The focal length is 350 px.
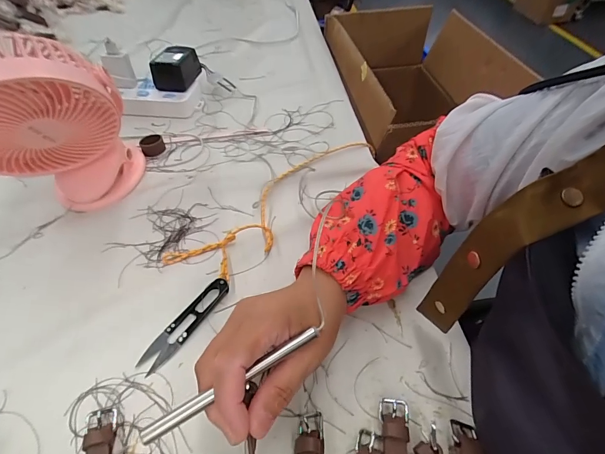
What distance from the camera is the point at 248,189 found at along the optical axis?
0.436 m

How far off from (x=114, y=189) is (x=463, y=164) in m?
0.385

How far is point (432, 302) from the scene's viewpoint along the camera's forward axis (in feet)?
0.938

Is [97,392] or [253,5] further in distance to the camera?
[253,5]

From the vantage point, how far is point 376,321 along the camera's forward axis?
1.079ft

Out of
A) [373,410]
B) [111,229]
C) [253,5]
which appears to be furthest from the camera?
[253,5]

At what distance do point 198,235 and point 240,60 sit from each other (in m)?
0.415

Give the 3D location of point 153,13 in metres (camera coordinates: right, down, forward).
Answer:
(-0.335, -0.481, 0.793)

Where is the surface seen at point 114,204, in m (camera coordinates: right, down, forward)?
(-0.220, -0.026, 0.412)

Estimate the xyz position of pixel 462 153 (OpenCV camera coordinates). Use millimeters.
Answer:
(139, -64, 306)

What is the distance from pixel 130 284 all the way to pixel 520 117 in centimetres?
37.5

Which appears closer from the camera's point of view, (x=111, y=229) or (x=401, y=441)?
(x=401, y=441)

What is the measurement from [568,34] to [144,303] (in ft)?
9.369

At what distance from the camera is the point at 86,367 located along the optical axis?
30.5cm

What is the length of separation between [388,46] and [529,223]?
0.664 m

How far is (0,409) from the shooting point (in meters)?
0.284

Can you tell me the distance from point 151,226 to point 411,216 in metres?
0.283

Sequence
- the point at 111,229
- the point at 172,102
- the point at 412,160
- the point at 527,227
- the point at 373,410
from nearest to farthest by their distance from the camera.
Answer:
the point at 527,227, the point at 373,410, the point at 412,160, the point at 111,229, the point at 172,102

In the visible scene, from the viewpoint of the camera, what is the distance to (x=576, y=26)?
2.160 meters

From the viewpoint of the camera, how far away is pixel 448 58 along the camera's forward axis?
0.790 metres

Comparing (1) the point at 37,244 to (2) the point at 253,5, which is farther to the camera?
(2) the point at 253,5

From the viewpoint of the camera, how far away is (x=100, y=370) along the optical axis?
0.996 feet

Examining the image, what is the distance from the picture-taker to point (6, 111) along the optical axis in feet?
0.947
